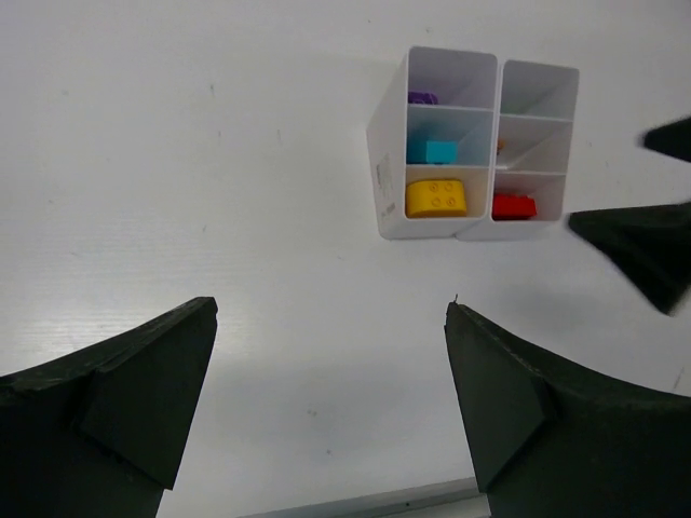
Between the point at column 538, row 488 and the point at column 179, row 209, which is further from where the shot was taken?
Answer: the point at column 179, row 209
Distance from camera to the point at column 592, row 24 minus distance to the point at column 120, row 167: what is it?
Answer: 231 millimetres
camera to the point at column 217, row 225 distance pls
Answer: 431 millimetres
the depth at the point at column 324, row 281?
Answer: 448 millimetres
quick q: the point at column 627, row 95 under 1600 millimetres from the cam? Reply YES or NO.
Answer: YES
What's the 3D distance the point at column 538, row 488 to the point at column 179, row 209?
Answer: 412 millimetres
